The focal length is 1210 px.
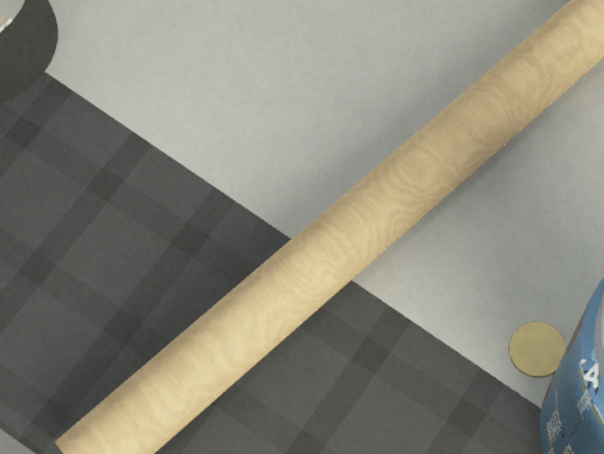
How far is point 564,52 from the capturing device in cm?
43.8

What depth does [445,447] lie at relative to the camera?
0.412 metres

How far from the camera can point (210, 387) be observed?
405mm

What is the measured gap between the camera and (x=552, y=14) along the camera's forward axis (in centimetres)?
47.3

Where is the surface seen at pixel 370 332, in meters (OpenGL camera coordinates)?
(0.024, -0.038, -0.429)

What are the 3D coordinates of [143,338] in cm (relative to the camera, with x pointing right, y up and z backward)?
(-5.7, -4.0, -43.5)

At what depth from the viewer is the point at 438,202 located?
0.435 m

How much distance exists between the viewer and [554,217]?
17.35 inches

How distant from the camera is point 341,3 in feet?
1.578

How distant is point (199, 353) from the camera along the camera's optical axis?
0.404 meters

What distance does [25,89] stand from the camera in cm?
47.5
